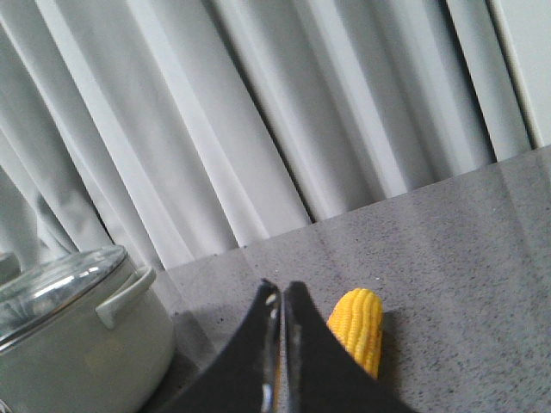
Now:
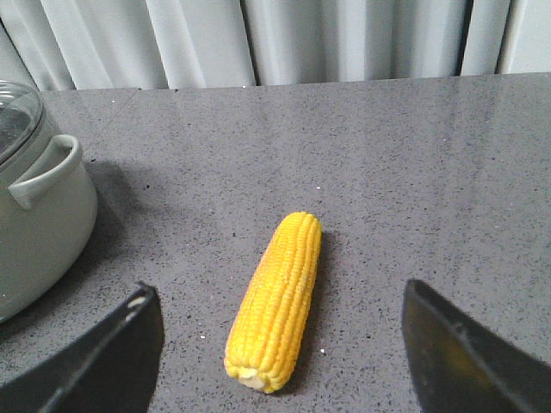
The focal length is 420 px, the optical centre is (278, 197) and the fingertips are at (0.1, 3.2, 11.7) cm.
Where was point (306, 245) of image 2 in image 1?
[362, 311]
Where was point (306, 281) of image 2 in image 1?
[366, 342]
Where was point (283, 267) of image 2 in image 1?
[340, 330]
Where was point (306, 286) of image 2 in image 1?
[368, 346]
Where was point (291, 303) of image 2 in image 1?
[352, 359]
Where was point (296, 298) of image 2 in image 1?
[357, 356]
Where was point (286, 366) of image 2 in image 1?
out of view
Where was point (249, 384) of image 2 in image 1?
out of view
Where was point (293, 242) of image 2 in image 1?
[348, 310]
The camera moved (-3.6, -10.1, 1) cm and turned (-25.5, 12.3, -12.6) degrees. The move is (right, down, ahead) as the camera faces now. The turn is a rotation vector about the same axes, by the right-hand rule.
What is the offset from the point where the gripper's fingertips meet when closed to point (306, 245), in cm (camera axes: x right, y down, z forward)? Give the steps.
Match in image 1: (362, 311)
Lens distortion: small
Corrected for the turn = (362, 311) rotated by (25.5, -12.3, 12.6) degrees = (264, 126)
Parallax in y = 126 - 245 = -119 px
Pixels from centre = 126 - 197 = -71 px
Depth = (focal length × move down - pixels from centre × move ahead) / parallax = (420 × (-10.1) - (-71) × 1) / (-119) = (-4242 - (-71)) / (-119) = -4171 / (-119) = 35.1 cm
Right of the camera = (x - centre x) × depth / focal length = (306 - 278) × 35.1 / 420 = 2.3 cm
Down from the camera = (y - centre y) × depth / focal length = (245 - 197) × 35.1 / 420 = 4.0 cm
Offset = (right, down, depth) - fingertips = (2.3, 4.0, 35.1) - (0.1, 3.2, 11.7) = (2.2, 0.8, 23.4) cm
Between the fingers? no
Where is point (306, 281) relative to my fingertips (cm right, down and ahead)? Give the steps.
Match in image 1: (366, 342)
Lens distortion: small
Corrected for the turn = (366, 342) rotated by (25.5, -12.3, 12.6) degrees = (260, 154)
Parallax in y = 154 - 281 = -127 px
Pixels from centre = 154 - 197 = -43 px
Depth = (focal length × move down - pixels from centre × move ahead) / parallax = (420 × (-10.1) - (-43) × 1) / (-127) = (-4242 - (-43)) / (-127) = -4199 / (-127) = 33.1 cm
Right of the camera = (x - centre x) × depth / focal length = (306 - 278) × 33.1 / 420 = 2.2 cm
Down from the camera = (y - centre y) × depth / focal length = (281 - 197) × 33.1 / 420 = 6.6 cm
Offset = (right, down, depth) - fingertips = (2.2, 6.6, 33.1) - (0.1, 3.2, 11.7) = (2.1, 3.4, 21.4) cm
Between the fingers? no
